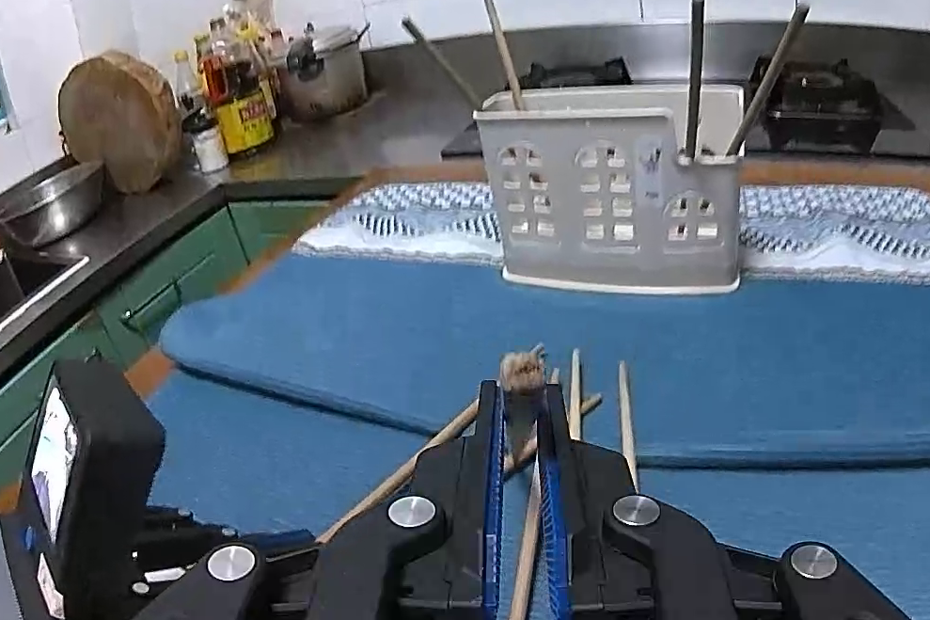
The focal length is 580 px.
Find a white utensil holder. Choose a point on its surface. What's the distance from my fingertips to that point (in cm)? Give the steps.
Where the fingertips would meet: at (517, 415), depth ≈ 12.9 cm
White utensil holder: at (600, 203), depth ≈ 41.8 cm
Forward = object depth − fingertip depth = 41.8 − 12.9 = 28.9 cm
Right of the fingertips ≈ 6.3 cm
Down from the fingertips ≈ -7.4 cm
Distance = √(forward² + right² + down²) = √(28.9² + 6.3² + (-7.4)²) = 30.5 cm
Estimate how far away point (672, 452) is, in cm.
29.6
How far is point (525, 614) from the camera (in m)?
0.227
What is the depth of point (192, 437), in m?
0.368
